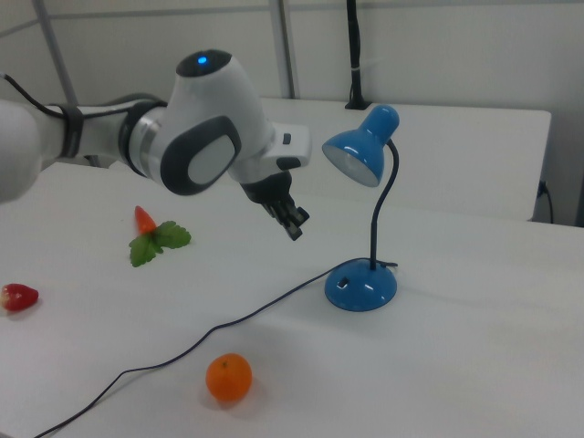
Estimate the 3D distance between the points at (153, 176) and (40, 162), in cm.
14.6
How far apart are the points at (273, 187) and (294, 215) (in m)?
0.060
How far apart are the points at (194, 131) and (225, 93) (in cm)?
6.1
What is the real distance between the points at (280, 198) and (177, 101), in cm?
22.4
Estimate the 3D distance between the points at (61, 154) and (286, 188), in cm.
31.0
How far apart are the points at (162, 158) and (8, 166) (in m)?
0.179
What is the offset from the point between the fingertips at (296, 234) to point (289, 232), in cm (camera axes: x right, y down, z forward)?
-1.1, -0.5, -2.3
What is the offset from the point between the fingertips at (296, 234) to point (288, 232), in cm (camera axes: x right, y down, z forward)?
-1.2, -0.5, -2.5
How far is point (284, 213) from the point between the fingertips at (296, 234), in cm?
9.5
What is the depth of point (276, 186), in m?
0.799
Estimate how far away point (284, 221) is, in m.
0.876
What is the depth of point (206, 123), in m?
0.664
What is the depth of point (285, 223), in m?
0.880
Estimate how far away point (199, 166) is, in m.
0.667
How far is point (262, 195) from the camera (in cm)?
80.4
